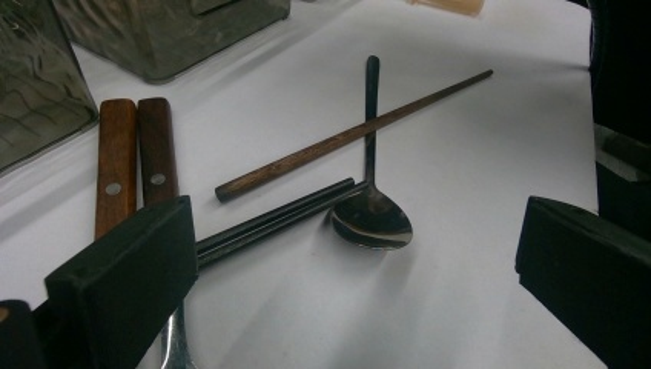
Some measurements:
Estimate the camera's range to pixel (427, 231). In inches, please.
6.6 in

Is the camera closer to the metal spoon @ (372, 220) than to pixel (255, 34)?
yes

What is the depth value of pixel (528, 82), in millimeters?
291 mm

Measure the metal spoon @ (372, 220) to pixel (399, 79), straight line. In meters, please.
0.150 m

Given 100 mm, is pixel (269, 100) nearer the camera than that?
no

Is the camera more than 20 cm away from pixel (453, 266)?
no

